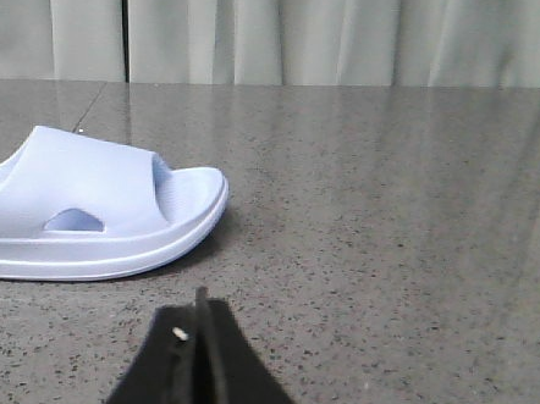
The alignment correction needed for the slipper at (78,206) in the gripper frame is 0.058 m left and 0.050 m down.
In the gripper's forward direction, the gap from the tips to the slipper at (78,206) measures 0.192 m.
